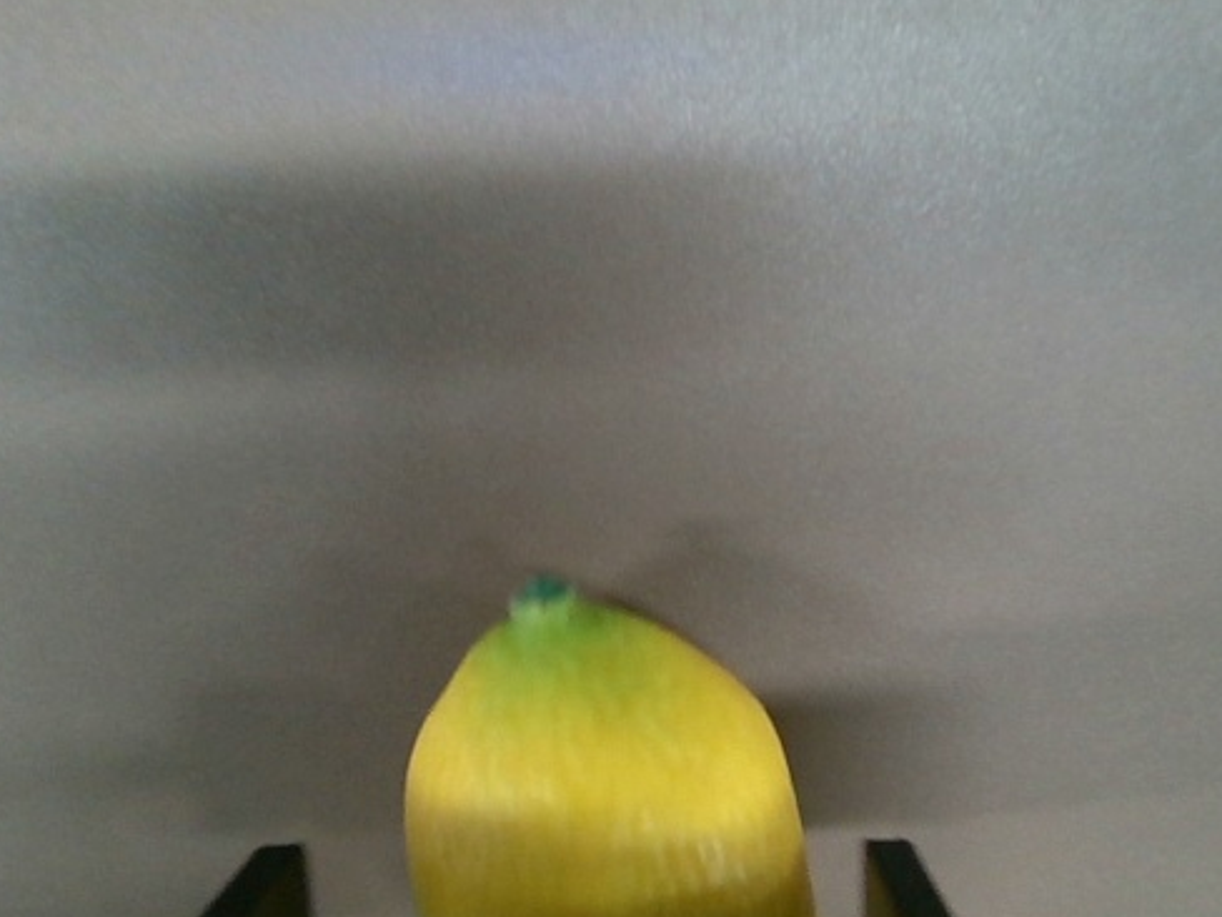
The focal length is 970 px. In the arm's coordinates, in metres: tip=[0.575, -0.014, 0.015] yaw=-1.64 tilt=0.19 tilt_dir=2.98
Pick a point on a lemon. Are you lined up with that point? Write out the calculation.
Lemon: pixel (609, 858)
Spot straight below the gripper: (588, 857)
Offset right in the image ≈ 0.005 m
Offset up in the image ≈ 0.023 m
Image right, in the arm's axes = (cos(yaw), sin(yaw)) = (cos(-1.64), sin(-1.64)) = (-0.069, -0.998)
Image up, in the arm's axes = (-sin(yaw), cos(yaw)) = (0.998, -0.069)
Move = offset right · image right + offset up · image up = 0.005 · (-0.069, -0.998) + 0.023 · (0.998, -0.069) = (0.023, -0.007) m
Goal = tip + move = (0.575, -0.014) + (0.023, -0.007) = (0.598, -0.021) m
Distance to move = √(0.023² + (-0.007)²) = 0.024 m
Lined up (within 0.02 m)? 0.024 ≥ 0.02, so no
